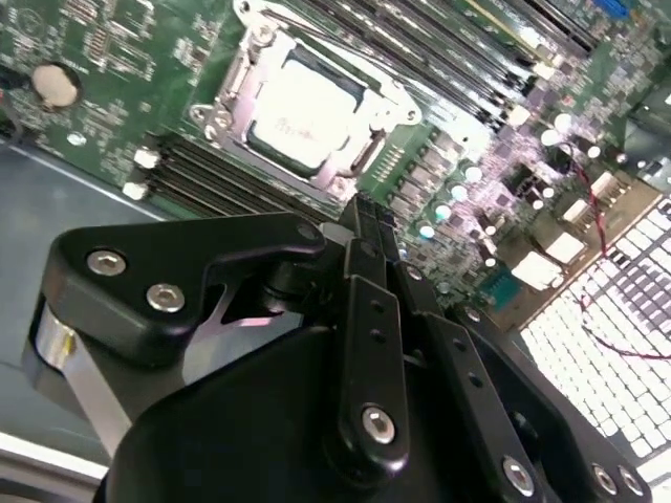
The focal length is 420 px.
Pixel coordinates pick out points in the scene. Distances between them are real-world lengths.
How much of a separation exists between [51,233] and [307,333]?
0.164m

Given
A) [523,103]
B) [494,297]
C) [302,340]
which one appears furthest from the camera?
[494,297]

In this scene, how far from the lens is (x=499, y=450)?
67 millimetres

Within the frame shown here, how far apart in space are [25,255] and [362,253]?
0.149 meters

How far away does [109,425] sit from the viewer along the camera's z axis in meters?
0.065

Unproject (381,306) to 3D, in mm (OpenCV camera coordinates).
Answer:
(11, 13, 93)

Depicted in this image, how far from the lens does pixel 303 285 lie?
10.8 cm

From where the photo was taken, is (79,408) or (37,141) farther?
(37,141)

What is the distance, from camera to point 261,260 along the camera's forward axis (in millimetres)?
98

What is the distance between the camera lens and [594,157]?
0.220 metres

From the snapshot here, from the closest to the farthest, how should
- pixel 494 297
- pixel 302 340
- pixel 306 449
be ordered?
1. pixel 306 449
2. pixel 302 340
3. pixel 494 297

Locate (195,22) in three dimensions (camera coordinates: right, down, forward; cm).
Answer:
(-6.5, -10.6, 19.3)

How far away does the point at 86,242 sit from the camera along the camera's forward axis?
0.242 ft

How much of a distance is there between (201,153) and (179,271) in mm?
160

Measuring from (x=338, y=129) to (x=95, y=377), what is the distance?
17.0 cm

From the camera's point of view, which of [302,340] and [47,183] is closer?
[302,340]

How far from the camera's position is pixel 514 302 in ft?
0.821

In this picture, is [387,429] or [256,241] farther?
[256,241]

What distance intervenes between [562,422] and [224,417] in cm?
7.0

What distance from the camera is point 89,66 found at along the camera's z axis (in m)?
0.203

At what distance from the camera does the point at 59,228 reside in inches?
7.60

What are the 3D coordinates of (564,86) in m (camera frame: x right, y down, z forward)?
(0.114, -0.081, 0.204)

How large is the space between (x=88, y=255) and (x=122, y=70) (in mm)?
171
